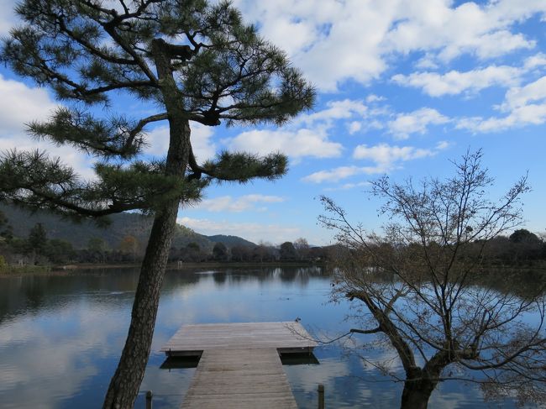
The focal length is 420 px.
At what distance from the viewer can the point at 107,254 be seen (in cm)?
6256

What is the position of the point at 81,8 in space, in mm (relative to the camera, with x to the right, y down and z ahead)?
(-1520, -1550, 3289)

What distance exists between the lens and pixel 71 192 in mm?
2791

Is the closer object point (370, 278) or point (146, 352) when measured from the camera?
point (146, 352)

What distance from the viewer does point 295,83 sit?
340 centimetres

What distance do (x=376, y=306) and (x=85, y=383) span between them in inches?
273

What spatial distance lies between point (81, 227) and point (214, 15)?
6.87ft

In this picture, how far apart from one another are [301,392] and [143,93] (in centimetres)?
625

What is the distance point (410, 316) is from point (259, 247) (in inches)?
2465

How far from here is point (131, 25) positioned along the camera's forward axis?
3.78m

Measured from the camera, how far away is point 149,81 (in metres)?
3.87

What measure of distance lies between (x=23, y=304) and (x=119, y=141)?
19.6 m

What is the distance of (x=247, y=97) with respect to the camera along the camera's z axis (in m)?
3.45

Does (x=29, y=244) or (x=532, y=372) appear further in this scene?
(x=29, y=244)

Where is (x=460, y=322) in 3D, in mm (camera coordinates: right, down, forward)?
(1804, 1138, 3992)

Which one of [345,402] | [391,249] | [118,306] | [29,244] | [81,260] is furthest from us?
[81,260]

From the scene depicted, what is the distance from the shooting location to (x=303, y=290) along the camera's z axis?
88.1 ft

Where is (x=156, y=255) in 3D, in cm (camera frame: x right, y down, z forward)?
(-99, 44, 354)

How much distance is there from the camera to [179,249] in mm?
69562

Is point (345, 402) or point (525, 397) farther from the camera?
point (345, 402)

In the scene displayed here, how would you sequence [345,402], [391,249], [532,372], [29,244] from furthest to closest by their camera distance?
1. [29,244]
2. [345,402]
3. [391,249]
4. [532,372]

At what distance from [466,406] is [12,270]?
42839 millimetres

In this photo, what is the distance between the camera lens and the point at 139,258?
65.4 meters
